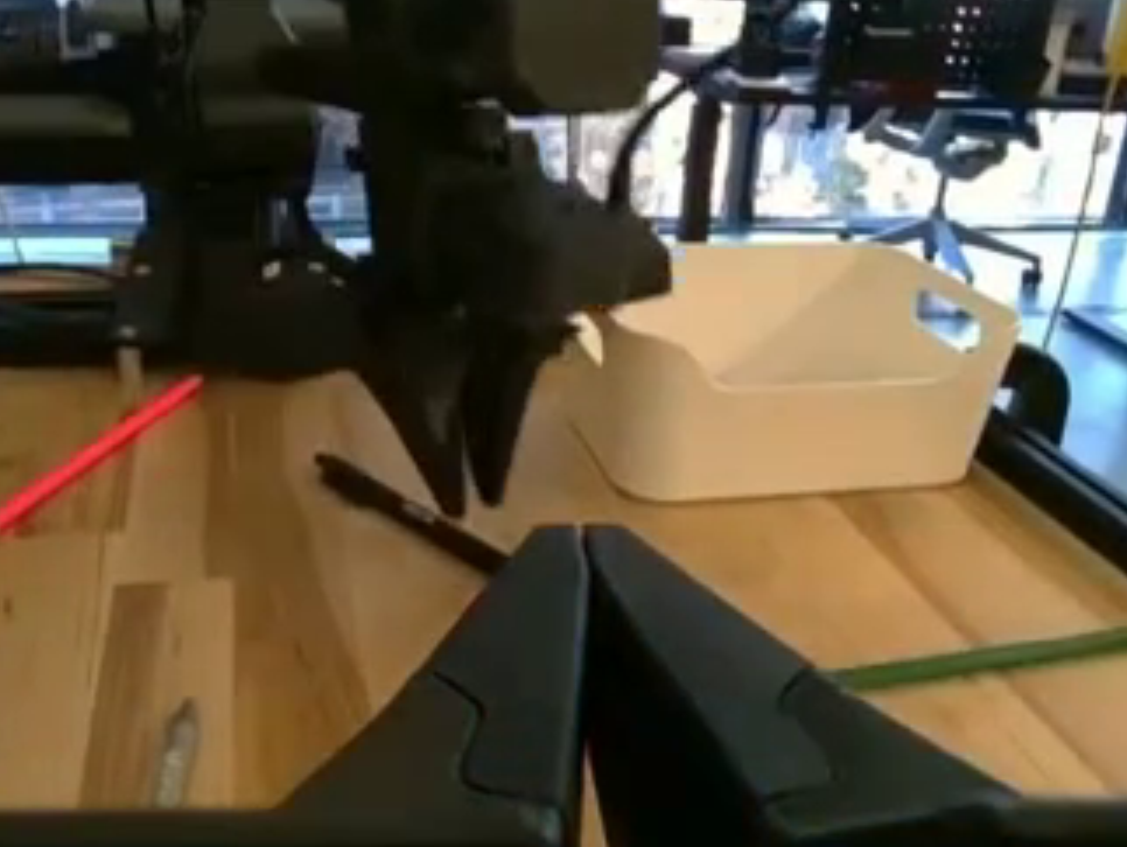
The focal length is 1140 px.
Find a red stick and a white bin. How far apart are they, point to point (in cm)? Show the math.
Red stick: pixel (176, 393), depth ≈ 57.6 cm
White bin: pixel (806, 421), depth ≈ 49.8 cm
Difference across the image ≈ 29.8 cm
Depth difference = 57.6 − 49.8 = 7.8 cm
Total distance = √(difference across the image² + depth difference²) = √(29.8² + 7.8²) = 30.8 cm
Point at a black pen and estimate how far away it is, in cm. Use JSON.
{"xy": [358, 484], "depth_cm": 49.8}
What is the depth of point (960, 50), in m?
2.28
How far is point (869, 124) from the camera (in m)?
3.33
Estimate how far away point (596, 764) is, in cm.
9.2
